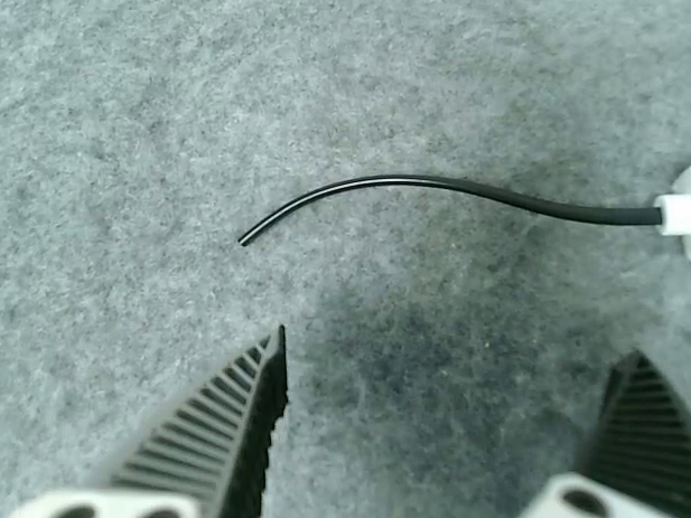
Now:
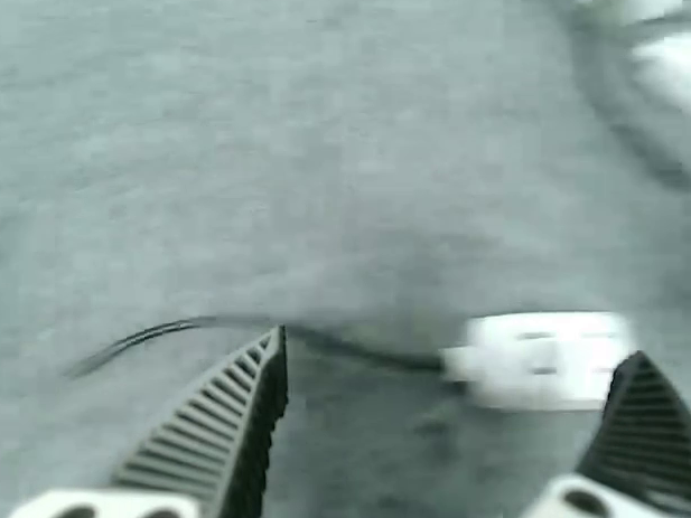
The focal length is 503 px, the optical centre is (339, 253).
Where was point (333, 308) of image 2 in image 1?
[507, 158]
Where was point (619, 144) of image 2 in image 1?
out of view
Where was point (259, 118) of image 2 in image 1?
out of view
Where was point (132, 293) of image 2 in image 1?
[284, 156]
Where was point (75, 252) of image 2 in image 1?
[221, 117]
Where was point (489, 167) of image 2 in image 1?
out of view
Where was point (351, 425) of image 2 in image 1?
[537, 288]
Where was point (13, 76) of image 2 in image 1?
out of view
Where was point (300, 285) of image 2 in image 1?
[466, 135]
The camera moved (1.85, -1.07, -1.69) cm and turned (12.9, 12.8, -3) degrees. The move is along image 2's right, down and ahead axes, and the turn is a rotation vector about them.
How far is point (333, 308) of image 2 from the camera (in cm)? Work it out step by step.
Match in image 1: (507, 158)
Lens distortion: small
Corrected for the turn = (507, 158) rotated by (-12.9, -12.8, 3) degrees = (389, 280)
Shift in x = 389 − 333 = 56 px
Pixels from centre = 389 − 339 = 50 px
Depth = (focal length × move right − pixels from centre × move ahead) / shift = (503 × 1.85 − 50 × (-1.69)) / 56 = (930.55 − (-84.5)) / 56 = 1015.05 / 56 = 18.1 cm
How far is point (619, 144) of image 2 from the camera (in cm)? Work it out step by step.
Match in image 1: out of view, so can't triangulate
Depth ≈ 23.9 cm
